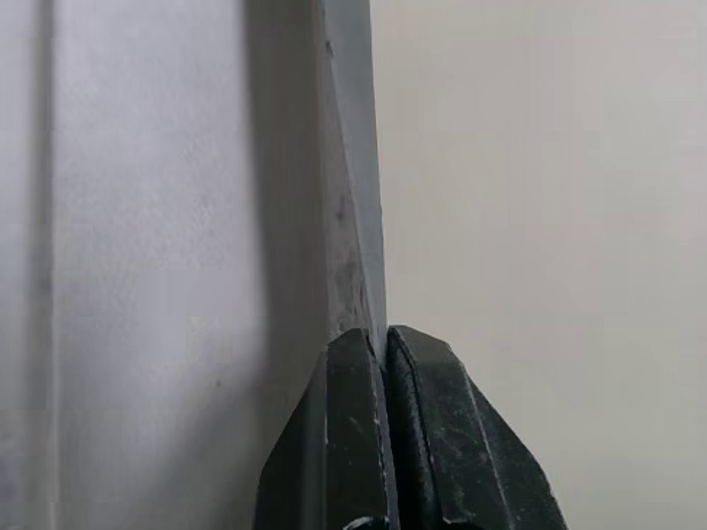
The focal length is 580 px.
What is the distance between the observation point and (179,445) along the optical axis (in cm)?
9.3

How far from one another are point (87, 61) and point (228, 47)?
2.8 cm

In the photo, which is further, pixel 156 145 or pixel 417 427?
pixel 156 145

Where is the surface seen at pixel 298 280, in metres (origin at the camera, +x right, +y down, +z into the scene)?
(-0.011, 0.003, 0.108)

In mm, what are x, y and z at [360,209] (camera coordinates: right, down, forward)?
(1, -9, 100)

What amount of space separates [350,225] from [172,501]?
0.179 ft

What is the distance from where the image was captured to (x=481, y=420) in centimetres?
6.9

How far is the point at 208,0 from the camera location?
0.385 feet

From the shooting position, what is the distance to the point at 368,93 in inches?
4.31

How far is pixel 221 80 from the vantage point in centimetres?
11.5

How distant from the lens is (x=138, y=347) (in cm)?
9.8

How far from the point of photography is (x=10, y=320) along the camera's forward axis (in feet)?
0.31

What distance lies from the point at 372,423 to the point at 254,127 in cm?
6.9

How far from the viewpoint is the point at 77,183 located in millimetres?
105

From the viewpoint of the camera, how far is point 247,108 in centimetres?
11.5

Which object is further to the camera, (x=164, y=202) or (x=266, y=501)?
(x=164, y=202)

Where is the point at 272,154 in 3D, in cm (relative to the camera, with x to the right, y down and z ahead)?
(-1.6, -2.2, 11.4)

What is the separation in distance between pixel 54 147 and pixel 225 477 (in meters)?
0.07

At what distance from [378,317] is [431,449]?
0.094 ft

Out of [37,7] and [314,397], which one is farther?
[37,7]
